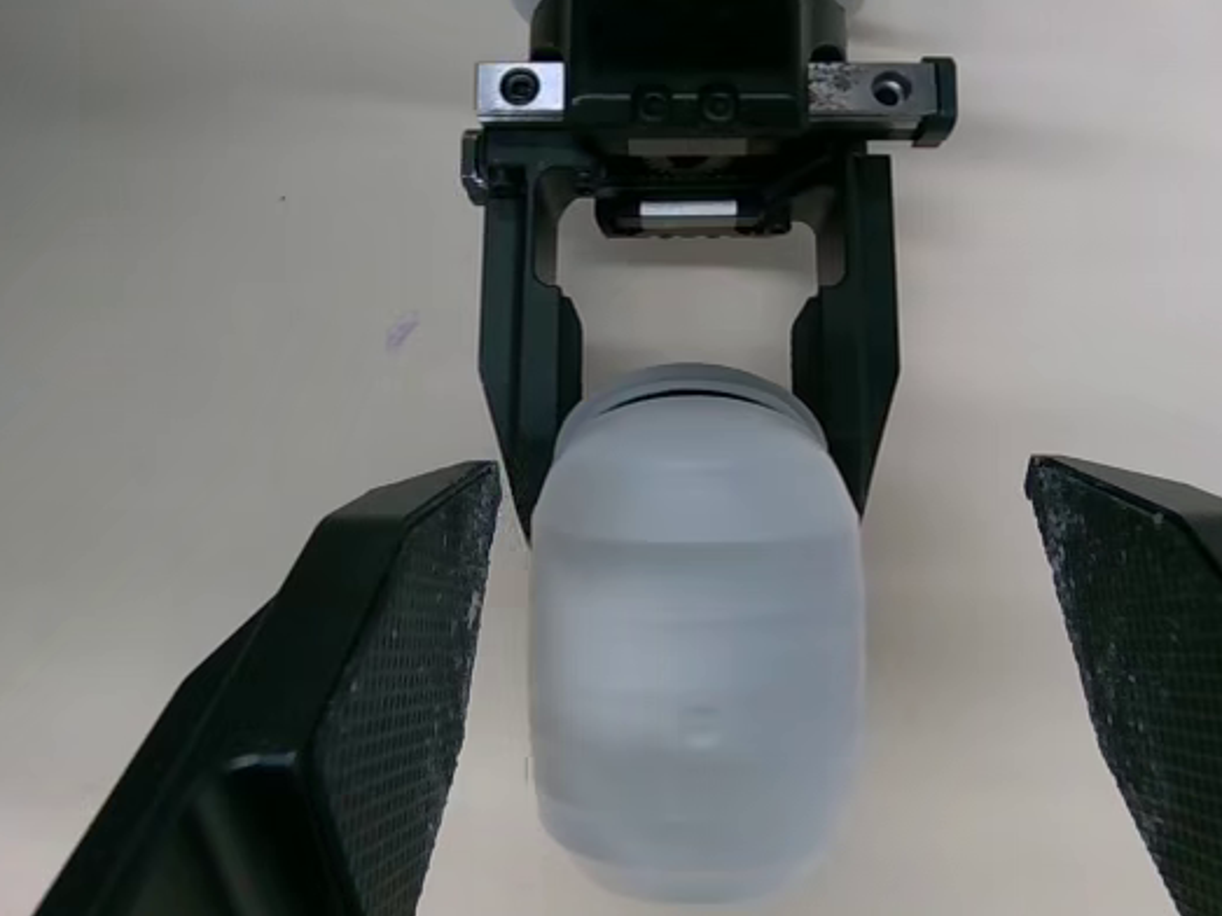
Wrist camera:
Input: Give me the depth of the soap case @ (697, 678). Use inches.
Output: 4.3
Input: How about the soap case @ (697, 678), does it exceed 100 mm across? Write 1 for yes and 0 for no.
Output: 0
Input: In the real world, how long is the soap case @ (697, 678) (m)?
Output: 0.071
